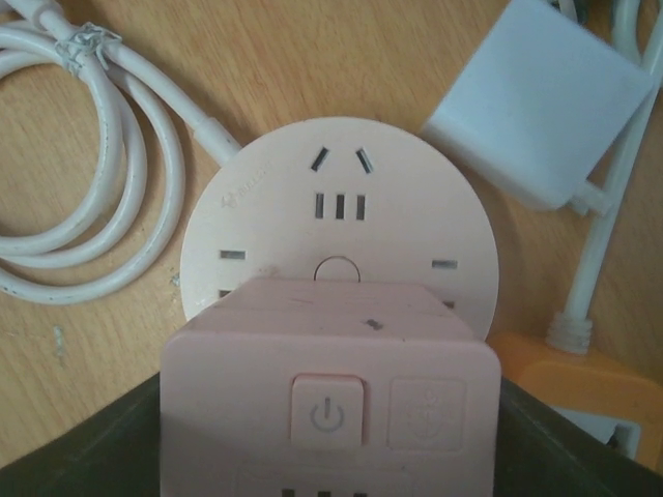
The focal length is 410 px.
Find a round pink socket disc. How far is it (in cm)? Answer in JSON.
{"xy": [341, 217], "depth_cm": 12.5}
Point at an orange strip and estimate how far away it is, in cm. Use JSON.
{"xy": [581, 374], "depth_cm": 12.4}
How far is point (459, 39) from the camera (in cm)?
14.8
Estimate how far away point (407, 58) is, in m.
0.15
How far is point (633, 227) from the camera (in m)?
0.15
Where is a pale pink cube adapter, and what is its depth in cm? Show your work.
Location: (329, 395)
Opposite edges: (161, 387), (498, 387)
Span in the image = 498 − 161 = 337 px
Physical span ≈ 5.8 cm
Distance from the camera = focal length × physical span ÷ span in the image = 410 × 5.8 ÷ 337 = 7.1 cm
